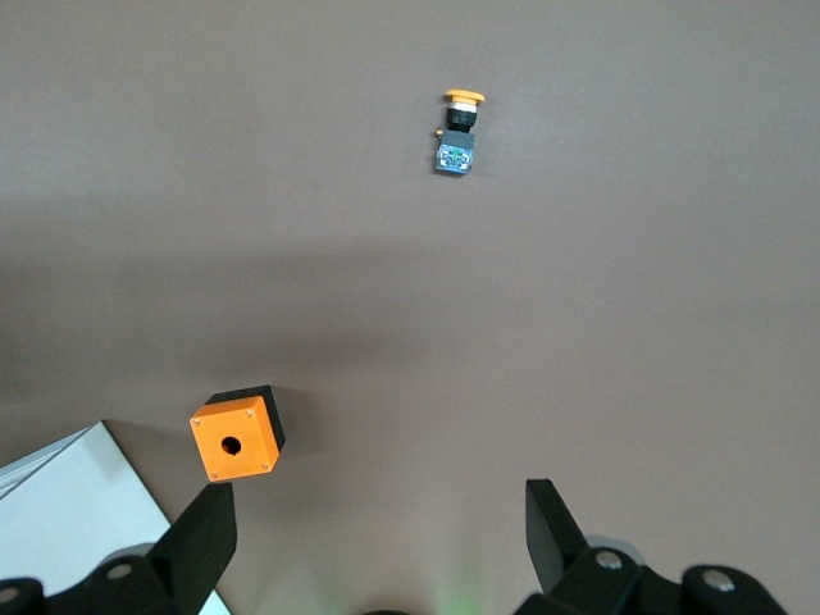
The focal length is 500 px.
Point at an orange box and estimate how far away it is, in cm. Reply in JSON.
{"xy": [237, 428], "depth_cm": 52.5}
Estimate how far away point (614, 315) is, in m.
0.56
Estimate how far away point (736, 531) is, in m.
0.63
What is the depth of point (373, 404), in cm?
58.5
